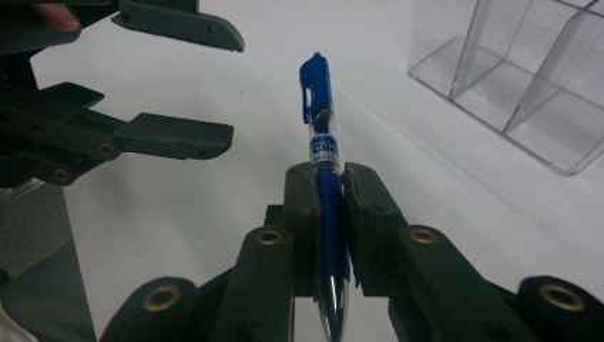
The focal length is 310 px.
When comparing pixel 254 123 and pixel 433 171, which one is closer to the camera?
pixel 433 171

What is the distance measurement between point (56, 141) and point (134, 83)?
20.8 centimetres

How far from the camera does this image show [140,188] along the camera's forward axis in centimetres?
23.2

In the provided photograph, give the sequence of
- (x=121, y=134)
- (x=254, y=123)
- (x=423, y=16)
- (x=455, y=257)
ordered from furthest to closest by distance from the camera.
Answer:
1. (x=254, y=123)
2. (x=423, y=16)
3. (x=121, y=134)
4. (x=455, y=257)

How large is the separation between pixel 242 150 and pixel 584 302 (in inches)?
8.04

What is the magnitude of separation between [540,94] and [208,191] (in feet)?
0.696

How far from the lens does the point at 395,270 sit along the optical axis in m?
0.071

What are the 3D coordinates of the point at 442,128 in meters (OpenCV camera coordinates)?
(0.094, -0.028, 0.207)

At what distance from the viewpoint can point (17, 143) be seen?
4.77 inches

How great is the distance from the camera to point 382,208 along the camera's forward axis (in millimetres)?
76

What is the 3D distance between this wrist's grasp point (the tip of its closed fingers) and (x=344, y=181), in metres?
0.019

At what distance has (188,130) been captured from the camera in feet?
0.434

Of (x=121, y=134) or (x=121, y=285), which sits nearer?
(x=121, y=134)

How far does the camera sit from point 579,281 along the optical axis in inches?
5.84

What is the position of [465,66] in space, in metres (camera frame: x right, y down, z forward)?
(0.099, -0.063, 0.187)

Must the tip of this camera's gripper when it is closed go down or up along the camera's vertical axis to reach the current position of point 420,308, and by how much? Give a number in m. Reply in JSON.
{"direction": "down", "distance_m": 0.019}

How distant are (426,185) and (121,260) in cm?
20.2

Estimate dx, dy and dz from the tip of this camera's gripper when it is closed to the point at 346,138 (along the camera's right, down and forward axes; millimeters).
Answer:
(23, -29, 105)

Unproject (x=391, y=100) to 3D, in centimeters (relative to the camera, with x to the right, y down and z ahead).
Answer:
(6.6, -5.1, 22.8)

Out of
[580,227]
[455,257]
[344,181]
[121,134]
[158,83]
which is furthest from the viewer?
[158,83]

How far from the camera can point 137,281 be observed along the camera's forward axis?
0.194 m

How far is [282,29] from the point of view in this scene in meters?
0.299

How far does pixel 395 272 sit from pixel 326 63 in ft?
0.407

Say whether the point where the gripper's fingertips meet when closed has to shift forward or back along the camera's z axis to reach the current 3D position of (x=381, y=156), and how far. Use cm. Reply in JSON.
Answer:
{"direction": "forward", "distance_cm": 9.3}

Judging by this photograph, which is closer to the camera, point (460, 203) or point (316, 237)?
point (316, 237)

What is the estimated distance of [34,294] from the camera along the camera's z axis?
0.216 m

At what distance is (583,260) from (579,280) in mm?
11
